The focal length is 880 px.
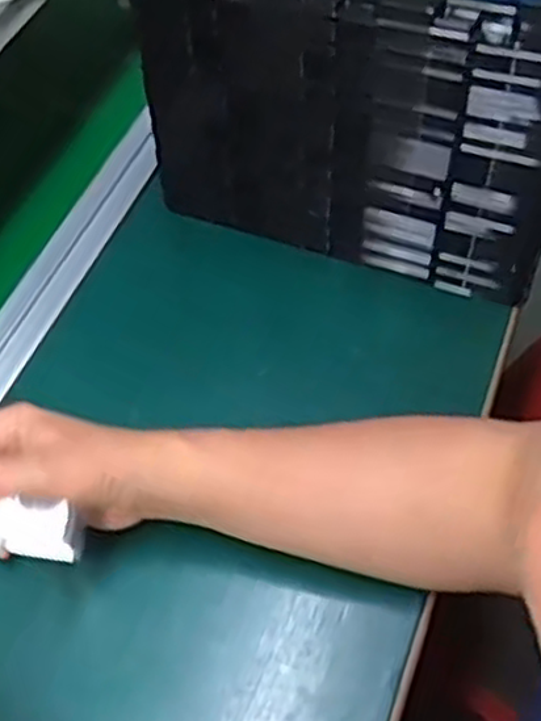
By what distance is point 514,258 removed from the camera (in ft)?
1.92

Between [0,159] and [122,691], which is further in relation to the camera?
[0,159]

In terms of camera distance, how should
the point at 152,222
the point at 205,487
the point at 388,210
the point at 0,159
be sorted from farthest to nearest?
the point at 0,159 → the point at 152,222 → the point at 388,210 → the point at 205,487

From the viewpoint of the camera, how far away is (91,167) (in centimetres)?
111.7

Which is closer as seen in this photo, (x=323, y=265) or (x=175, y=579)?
(x=175, y=579)

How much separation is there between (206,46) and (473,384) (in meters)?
0.29

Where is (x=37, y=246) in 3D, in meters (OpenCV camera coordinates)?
(-0.322, -0.157, 1.198)

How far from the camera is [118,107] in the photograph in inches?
40.31

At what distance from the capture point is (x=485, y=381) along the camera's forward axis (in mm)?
631

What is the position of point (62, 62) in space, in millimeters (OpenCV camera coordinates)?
(-238, -341, 970)

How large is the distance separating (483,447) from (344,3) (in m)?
0.26

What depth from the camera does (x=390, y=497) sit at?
494 mm

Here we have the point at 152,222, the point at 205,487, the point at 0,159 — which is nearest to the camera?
the point at 205,487

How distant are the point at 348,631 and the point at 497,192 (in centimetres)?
27.1

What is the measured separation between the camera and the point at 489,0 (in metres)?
0.46

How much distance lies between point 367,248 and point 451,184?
0.10m

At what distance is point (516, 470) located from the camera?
0.48m

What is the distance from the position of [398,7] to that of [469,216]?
6.07 inches

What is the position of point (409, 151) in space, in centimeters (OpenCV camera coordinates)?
(8.6, -12.9, 54.1)

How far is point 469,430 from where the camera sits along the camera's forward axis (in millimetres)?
508

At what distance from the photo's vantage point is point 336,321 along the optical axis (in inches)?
24.63

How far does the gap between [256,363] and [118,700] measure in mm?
232
